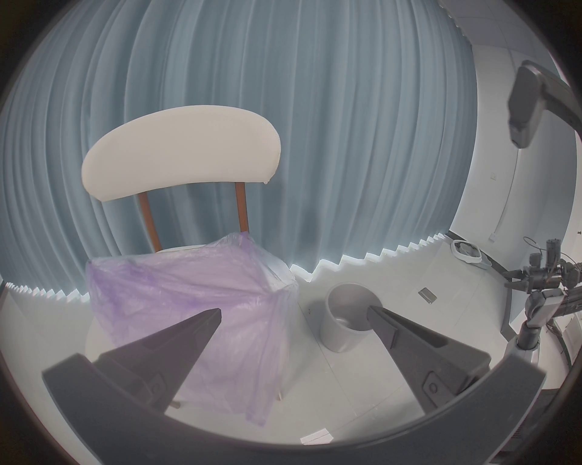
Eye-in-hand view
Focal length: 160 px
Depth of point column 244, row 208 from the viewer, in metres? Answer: ~0.467 m
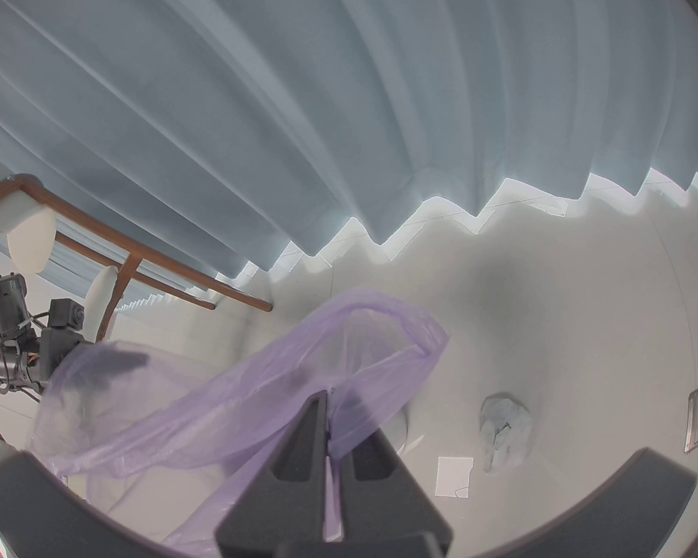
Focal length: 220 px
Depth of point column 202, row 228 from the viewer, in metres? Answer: ~0.494 m
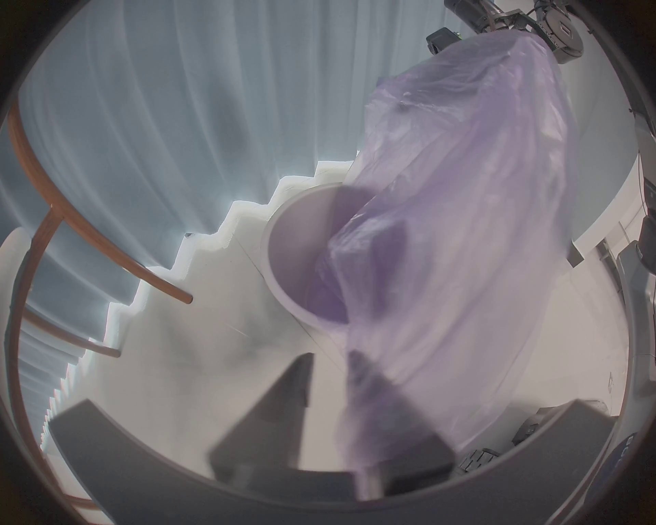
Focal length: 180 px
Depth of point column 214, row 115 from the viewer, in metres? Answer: ~0.314 m
